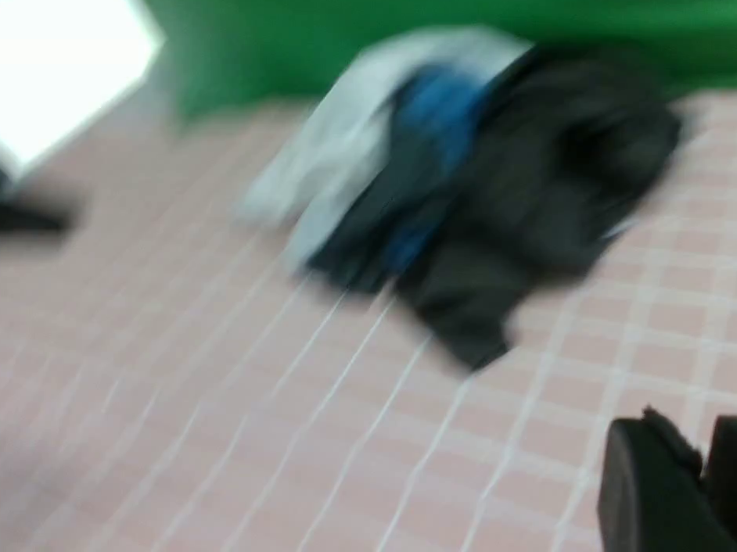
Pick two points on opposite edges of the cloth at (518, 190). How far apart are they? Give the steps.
Physical size ≈ 12.9 cm
Opposite edges: (470, 154), (601, 253)
Apparent size = √((601 - 470)² + (253 - 154)²) = 164 px
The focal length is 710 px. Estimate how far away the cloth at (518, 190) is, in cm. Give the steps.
Distance = focal length · physical size / apparent size = 710 · 12.9 / 164 = 55.8 cm
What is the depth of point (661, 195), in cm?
57.5
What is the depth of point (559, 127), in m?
0.562
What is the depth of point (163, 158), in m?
0.876
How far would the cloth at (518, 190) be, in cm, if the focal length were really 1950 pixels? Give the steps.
Distance = focal length · physical size / apparent size = 1950 · 12.9 / 164 = 153.4 cm
